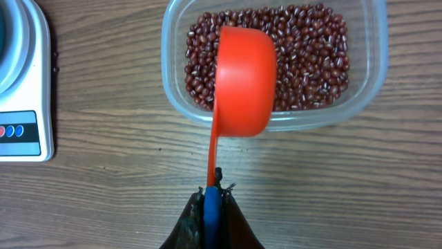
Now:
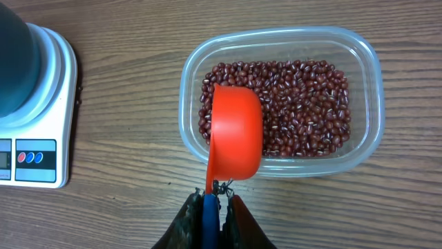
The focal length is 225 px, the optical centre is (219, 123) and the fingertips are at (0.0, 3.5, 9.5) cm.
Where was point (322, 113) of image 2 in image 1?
[318, 63]
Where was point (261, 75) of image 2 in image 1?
[251, 24]
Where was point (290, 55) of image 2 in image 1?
[282, 1]
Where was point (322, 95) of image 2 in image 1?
[319, 43]
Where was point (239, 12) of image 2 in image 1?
out of view
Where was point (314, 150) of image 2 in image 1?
[310, 102]
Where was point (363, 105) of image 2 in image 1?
[364, 54]
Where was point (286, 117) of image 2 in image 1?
[280, 70]
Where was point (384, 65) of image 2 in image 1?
[388, 8]
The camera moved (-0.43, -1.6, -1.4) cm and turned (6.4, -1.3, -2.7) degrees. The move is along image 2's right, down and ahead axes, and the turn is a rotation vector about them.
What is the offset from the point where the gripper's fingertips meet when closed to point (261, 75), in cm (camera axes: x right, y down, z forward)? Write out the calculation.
Same point in image 1: (251, 24)
Lens distortion: small
Corrected for the turn = (251, 24) rotated by (-6.4, 1.3, 2.7) degrees = (259, 54)
Parallax in y = 54 - 75 = -21 px
Pixels from centre = 54 - 123 = -69 px
Depth = (focal length · move down - pixels from centre · move ahead) / parallax = (225 · (-1.6) - (-69) · (-1.4)) / (-21) = (-360 - 96.6) / (-21) = -456.6 / (-21) = 21.7 cm
Right of the camera = (x - centre x) · depth / focal length = (261 - 219) · 21.7 / 225 = 4.1 cm
Down from the camera = (y - centre y) · depth / focal length = (75 - 123) · 21.7 / 225 = -4.6 cm
Offset = (right, down, depth) - fingertips = (4.1, -4.6, 21.7) - (0.0, 3.5, 9.5) = (4.1, -8.1, 12.2) cm
Between the fingers? no
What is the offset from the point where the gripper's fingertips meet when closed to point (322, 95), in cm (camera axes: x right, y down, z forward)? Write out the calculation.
Same point in image 1: (319, 43)
Lens distortion: small
Corrected for the turn = (319, 43) rotated by (-6.4, 1.3, 2.7) degrees = (325, 74)
Parallax in y = 74 - 95 = -21 px
Pixels from centre = 74 - 123 = -49 px
Depth = (focal length · move down - pixels from centre · move ahead) / parallax = (225 · (-1.6) - (-49) · (-1.4)) / (-21) = (-360 - 68.6) / (-21) = -428.6 / (-21) = 20.4 cm
Right of the camera ≈ 9.5 cm
Down from the camera ≈ -2.5 cm
Offset = (right, down, depth) - fingertips = (9.5, -2.5, 20.4) - (0.0, 3.5, 9.5) = (9.5, -6.0, 10.9) cm
Between the fingers? no
